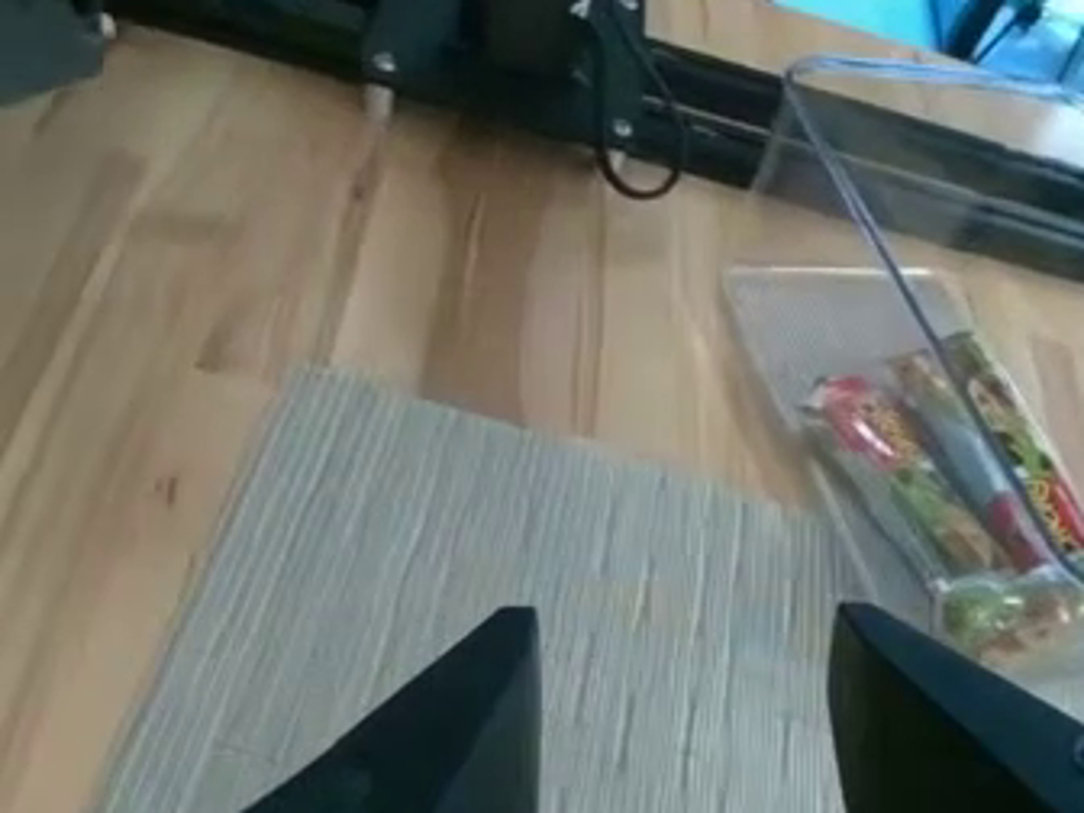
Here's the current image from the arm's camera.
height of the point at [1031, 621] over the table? 3.2 cm
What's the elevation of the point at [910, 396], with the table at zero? 2.2 cm
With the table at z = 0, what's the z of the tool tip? 20.1 cm
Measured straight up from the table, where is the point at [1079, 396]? 0.0 cm
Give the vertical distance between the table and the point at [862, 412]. 1.9 cm
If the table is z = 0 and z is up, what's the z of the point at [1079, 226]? 1.6 cm
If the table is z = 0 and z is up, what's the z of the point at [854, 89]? 1.9 cm
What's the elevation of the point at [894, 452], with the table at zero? 2.0 cm
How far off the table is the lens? 29.4 cm
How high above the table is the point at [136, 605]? 0.0 cm
